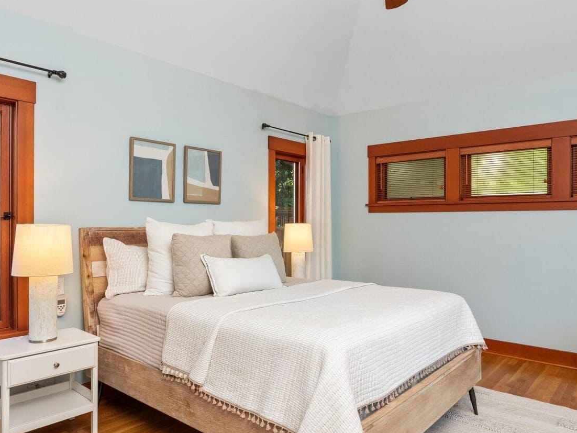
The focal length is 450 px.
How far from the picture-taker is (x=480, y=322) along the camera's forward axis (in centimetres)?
418

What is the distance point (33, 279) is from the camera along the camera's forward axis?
2.60m

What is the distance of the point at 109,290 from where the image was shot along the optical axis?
3079 millimetres

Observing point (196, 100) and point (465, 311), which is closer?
point (465, 311)

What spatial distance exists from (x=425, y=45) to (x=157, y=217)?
287cm

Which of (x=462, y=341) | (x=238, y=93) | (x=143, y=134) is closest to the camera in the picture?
(x=462, y=341)

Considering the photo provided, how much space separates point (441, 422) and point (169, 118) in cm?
303

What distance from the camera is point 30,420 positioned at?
8.10 ft

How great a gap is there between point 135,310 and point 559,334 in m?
3.43

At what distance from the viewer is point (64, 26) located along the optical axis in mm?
3140

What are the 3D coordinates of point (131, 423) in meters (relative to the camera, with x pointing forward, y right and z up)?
(2.82, -0.96, -1.28)

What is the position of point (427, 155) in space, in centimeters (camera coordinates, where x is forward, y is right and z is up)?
(456, 145, 63)

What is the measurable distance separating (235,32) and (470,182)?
2.58 metres

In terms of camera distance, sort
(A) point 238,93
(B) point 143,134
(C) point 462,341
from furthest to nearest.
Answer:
(A) point 238,93 → (B) point 143,134 → (C) point 462,341

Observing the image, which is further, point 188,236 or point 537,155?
point 537,155

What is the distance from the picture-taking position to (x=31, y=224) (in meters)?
2.57

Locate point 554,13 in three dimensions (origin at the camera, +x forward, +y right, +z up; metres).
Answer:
(3.39, 2.10, 1.60)

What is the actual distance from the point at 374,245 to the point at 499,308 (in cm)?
148

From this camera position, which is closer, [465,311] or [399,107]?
[465,311]

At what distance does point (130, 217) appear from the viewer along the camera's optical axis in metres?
3.54

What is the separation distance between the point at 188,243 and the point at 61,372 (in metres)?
1.02

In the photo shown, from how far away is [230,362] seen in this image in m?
2.09

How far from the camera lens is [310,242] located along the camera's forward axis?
4.38m
